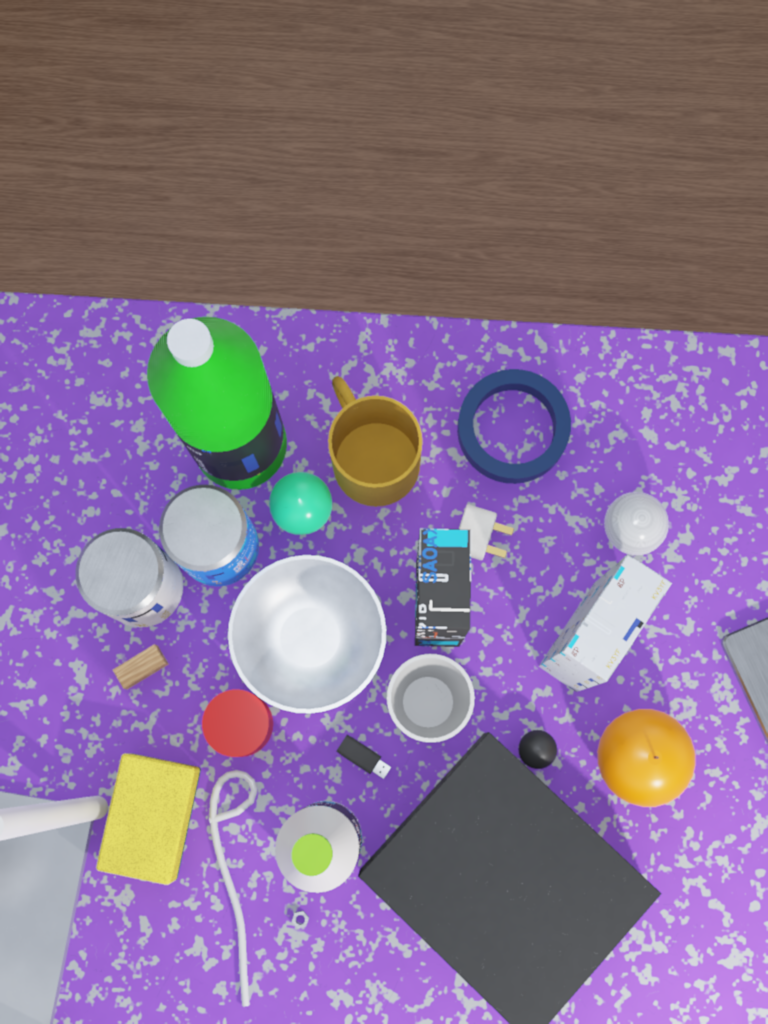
[request] i need the depth for the ball @ x=636, y=523
[inches] No need to be exact.
[reply] Roughly 45 in.
[request] Please tell me the depth of the plug @ x=362, y=756 as seen from the camera. [inches] No need to be exact.
[reply] The camera is 46 in from the plug @ x=362, y=756.
[request] Distance, the plug @ x=362, y=756 to the ball @ x=636, y=523? [inches] No need to be exact.
[reply] About 12 in apart.
[request] Determine whether the can @ x=128, y=578 is positioned at a distance of less than 22 in from the camera.
[reply] No
[request] Estimate the distance from the camera to the point at x=174, y=478. [inches] No need to be exact.
[reply] It's roughly 48 in from the lens.
